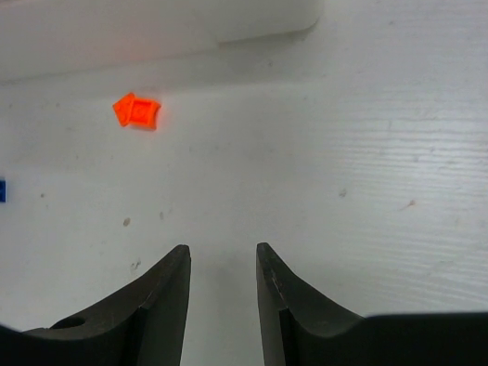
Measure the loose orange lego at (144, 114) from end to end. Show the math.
Real size ≈ 1.7 cm
Opposite edges: (142, 127), (147, 99)
Size in the image = sqrt((147 - 142)^2 + (127 - 99)^2) = 28 px
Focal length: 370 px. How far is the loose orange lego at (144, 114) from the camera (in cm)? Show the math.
Distance = focal length * real size / size in the image = 370 * 1.7 / 28 = 22.5 cm
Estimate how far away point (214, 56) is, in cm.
21.5
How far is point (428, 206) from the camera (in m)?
0.175
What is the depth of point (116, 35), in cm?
19.3
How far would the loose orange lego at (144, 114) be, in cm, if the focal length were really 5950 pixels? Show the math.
Distance = focal length * real size / size in the image = 5950 * 1.7 / 28 = 361.2 cm
